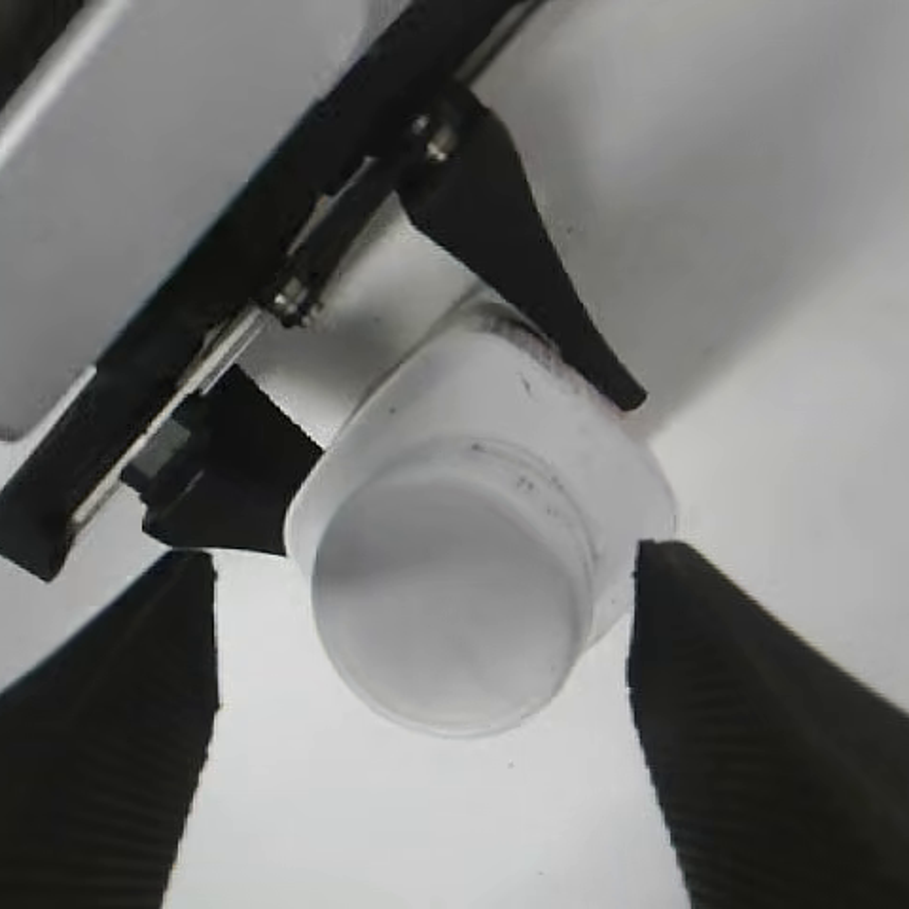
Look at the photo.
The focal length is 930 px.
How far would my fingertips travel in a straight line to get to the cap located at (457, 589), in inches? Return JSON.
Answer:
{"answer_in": 0.3}
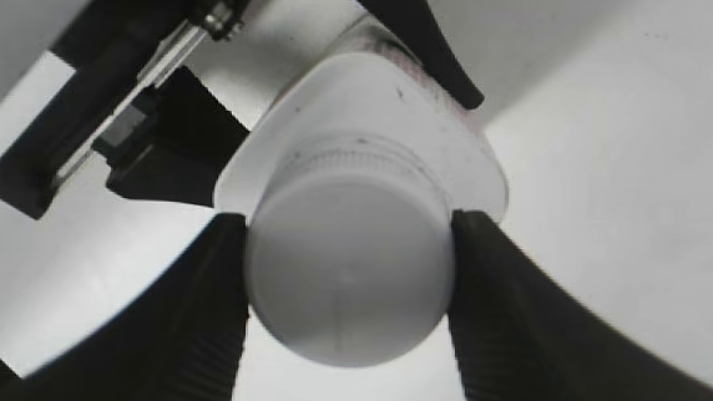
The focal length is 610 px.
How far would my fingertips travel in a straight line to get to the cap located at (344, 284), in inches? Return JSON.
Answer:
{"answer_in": 0.5}
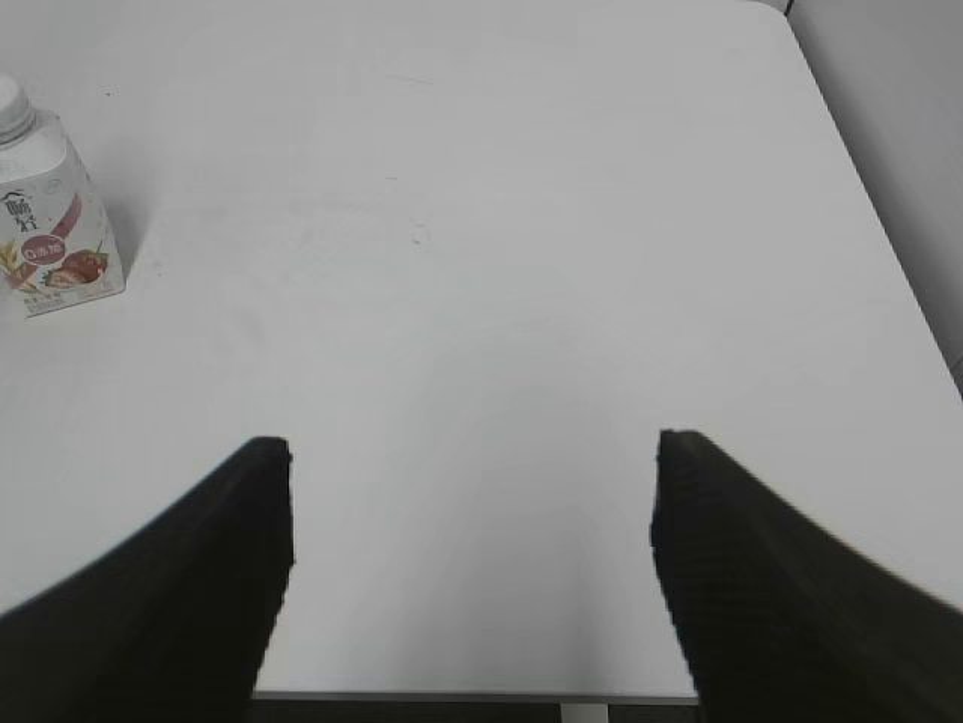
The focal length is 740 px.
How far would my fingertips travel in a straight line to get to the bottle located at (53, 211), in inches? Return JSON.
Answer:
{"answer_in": 15.2}
